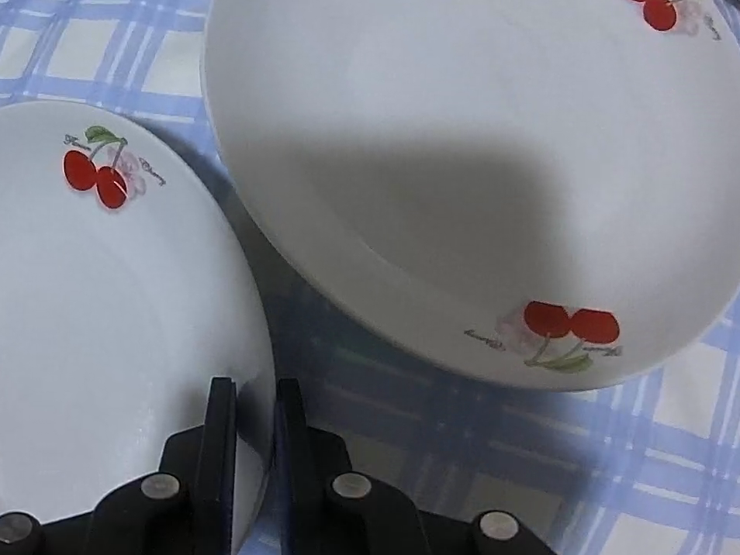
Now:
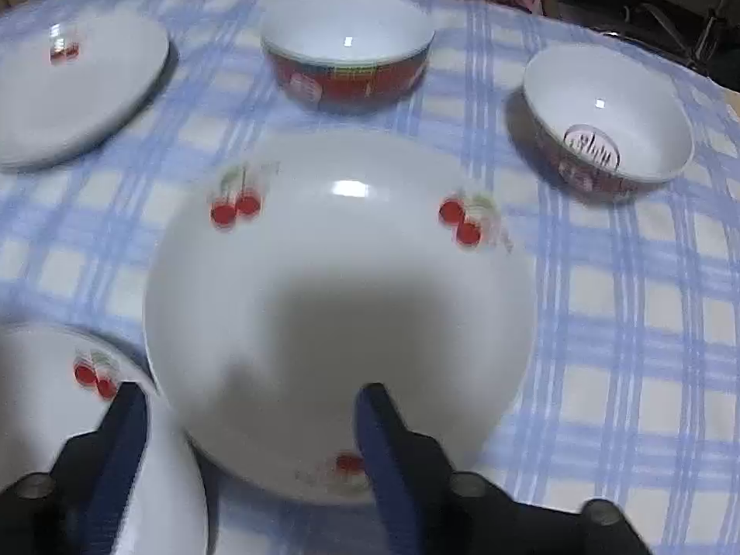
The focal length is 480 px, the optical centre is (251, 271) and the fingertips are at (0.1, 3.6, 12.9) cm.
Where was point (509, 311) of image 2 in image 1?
[731, 119]
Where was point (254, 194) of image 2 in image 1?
out of view
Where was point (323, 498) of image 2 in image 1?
[516, 375]
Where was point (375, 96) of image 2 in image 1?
out of view
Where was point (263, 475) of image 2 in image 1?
[401, 326]
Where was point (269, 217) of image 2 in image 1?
out of view
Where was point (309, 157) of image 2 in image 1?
out of view
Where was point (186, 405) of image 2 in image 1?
[278, 200]
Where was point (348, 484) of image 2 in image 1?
[552, 353]
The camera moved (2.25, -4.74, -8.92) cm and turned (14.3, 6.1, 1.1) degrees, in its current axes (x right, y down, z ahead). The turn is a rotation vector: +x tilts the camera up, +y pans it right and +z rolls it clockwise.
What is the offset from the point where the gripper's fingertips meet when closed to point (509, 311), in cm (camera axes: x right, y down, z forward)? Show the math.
Match in image 1: (731, 119)
Lens distortion: too large to triangulate
Estimated depth ≈ 20.6 cm
Right of the camera ≈ 12.4 cm
Down from the camera ≈ 1.9 cm
From the fingertips = (right, down, depth) - fingertips = (12.4, 1.9, 20.6) - (0.1, 3.6, 12.9) = (12.3, -1.7, 7.7) cm
Between the fingers? no
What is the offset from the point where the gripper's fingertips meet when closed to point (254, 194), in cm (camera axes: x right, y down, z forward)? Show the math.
Match in image 1: out of view, so can't triangulate
Estimated depth ≈ 26.2 cm
Right of the camera = (x - centre x) · depth / focal length = (254 - 251) · 26.2 / 480 = 0.2 cm
Down from the camera = (y - centre y) · depth / focal length = (194 - 271) · 26.2 / 480 = -4.2 cm
From the fingertips = (right, down, depth) - fingertips = (0.2, -4.2, 26.2) - (0.1, 3.6, 12.9) = (0.1, -7.8, 13.3) cm
Between the fingers? no
